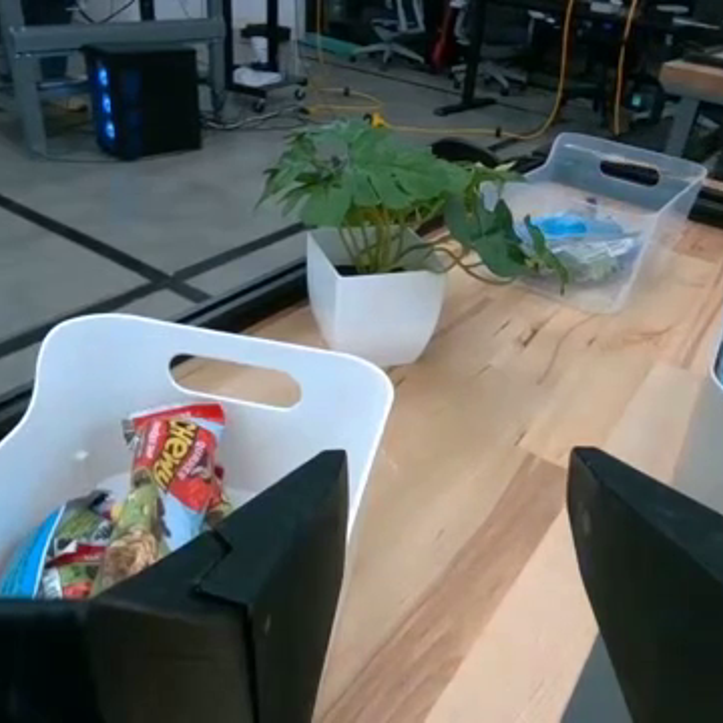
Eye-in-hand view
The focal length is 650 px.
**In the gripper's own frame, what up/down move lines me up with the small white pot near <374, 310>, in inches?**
1.6in down

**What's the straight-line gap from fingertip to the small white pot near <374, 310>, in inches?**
10.5in

